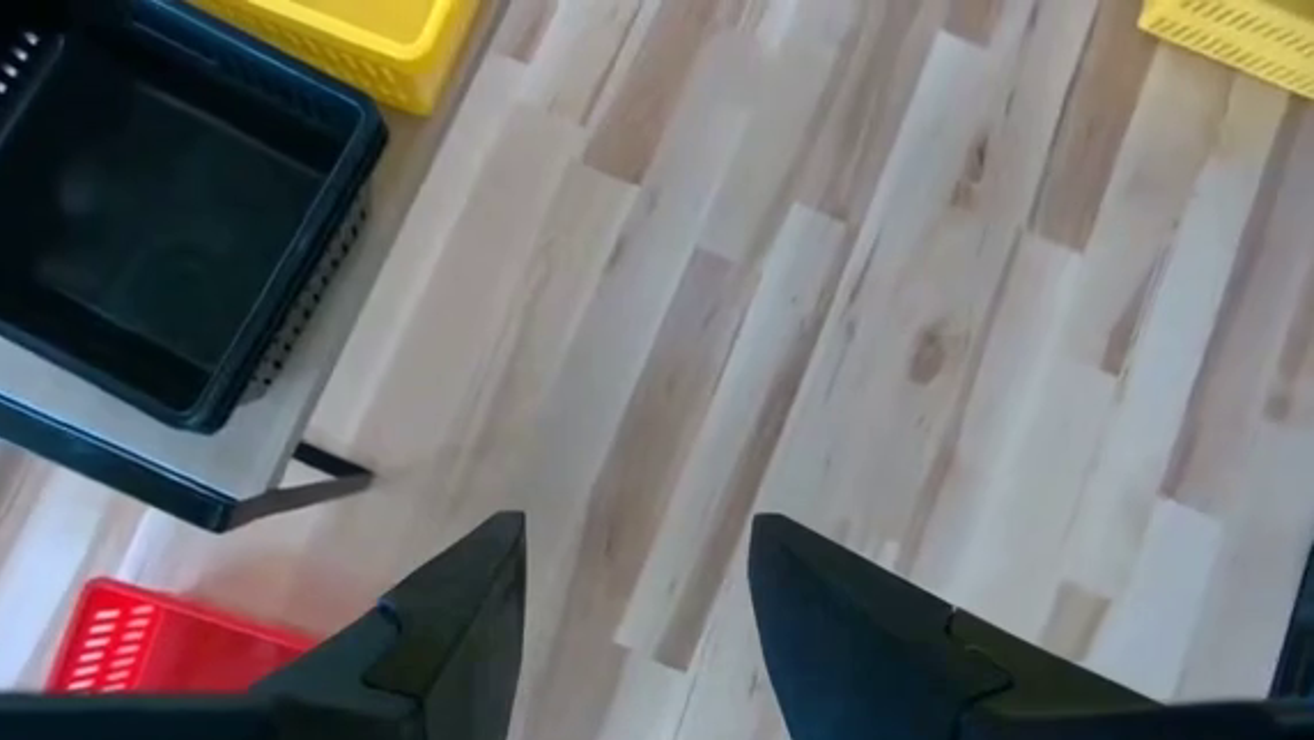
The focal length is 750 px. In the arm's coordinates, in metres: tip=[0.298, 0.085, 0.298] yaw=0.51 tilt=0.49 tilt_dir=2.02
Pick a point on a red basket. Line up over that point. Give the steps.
Red basket: pixel (148, 642)
Spot straight below the gripper: (587, 535)
Error right in the picture ≈ -0.238 m
Error up in the picture ≈ -0.058 m
Picture right, in the arm's axes = (cos(yaw), sin(yaw)) = (cos(0.51), sin(0.51)) = (0.873, 0.488)
Picture up, in the arm's axes = (-sin(yaw), cos(yaw)) = (-0.488, 0.873)
Move = error right · picture right + error up · picture up = -0.238 · (0.873, 0.488) + (-0.058) · (-0.488, 0.873) = (-0.179, -0.167) m
Target = tip + move = (0.298, 0.085) + (-0.179, -0.167) = (0.119, -0.082) m
Length of the move = √((-0.179)² + (-0.167)²) = 0.245 m
Lined up already (within 0.02 m)? 0.245 ≥ 0.02, so no
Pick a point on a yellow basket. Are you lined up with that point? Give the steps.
Yellow basket: pixel (382, 44)
Spot straight below the gripper: (587, 535)
Error right in the picture ≈ -0.074 m
Error up in the picture ≈ 0.159 m
Picture right, in the arm's axes = (cos(yaw), sin(yaw)) = (cos(0.51), sin(0.51)) = (0.873, 0.488)
Picture up, in the arm's axes = (-sin(yaw), cos(yaw)) = (-0.488, 0.873)
Move = error right · picture right + error up · picture up = -0.074 · (0.873, 0.488) + 0.159 · (-0.488, 0.873) = (-0.142, 0.103) m
Target = tip + move = (0.298, 0.085) + (-0.142, 0.103) = (0.156, 0.188) m
Length of the move = √((-0.142)² + 0.103²) = 0.175 m
Lined up (within 0.02 m)? 0.175 ≥ 0.02, so no
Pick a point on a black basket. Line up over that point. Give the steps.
Black basket: pixel (106, 162)
Spot straight below the gripper: (587, 535)
Error right in the picture ≈ -0.180 m
Error up in the picture ≈ 0.134 m
Picture right, in the arm's axes = (cos(yaw), sin(yaw)) = (cos(0.51), sin(0.51)) = (0.873, 0.488)
Picture up, in the arm's axes = (-sin(yaw), cos(yaw)) = (-0.488, 0.873)
Move = error right · picture right + error up · picture up = -0.180 · (0.873, 0.488) + 0.134 · (-0.488, 0.873) = (-0.223, 0.029) m
Target = tip + move = (0.298, 0.085) + (-0.223, 0.029) = (0.075, 0.114) m
Length of the move = √((-0.223)² + 0.029²) = 0.225 m
Lined up already (within 0.02 m)? 0.225 ≥ 0.02, so no
